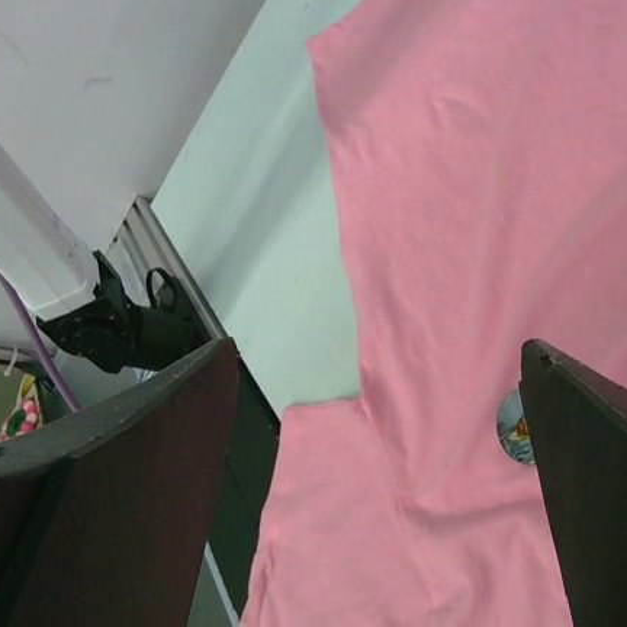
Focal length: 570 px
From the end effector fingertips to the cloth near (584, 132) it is 0.270 meters.
